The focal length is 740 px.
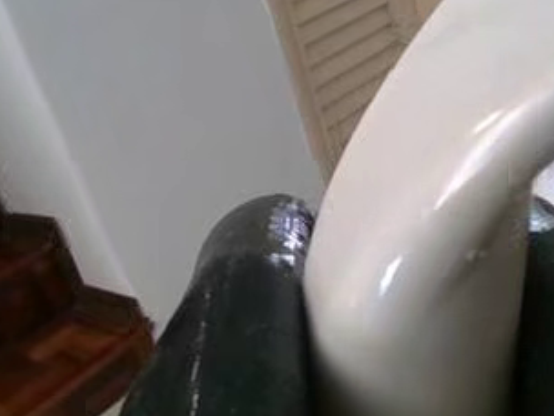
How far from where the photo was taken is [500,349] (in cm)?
6.5

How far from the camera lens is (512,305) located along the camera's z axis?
63 mm

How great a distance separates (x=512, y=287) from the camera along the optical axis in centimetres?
6.1

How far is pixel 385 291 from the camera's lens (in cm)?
5.9

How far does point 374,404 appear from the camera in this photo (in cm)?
6.3

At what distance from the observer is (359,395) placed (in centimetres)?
6.3

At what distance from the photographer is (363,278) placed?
59 mm

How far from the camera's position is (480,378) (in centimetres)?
6.5
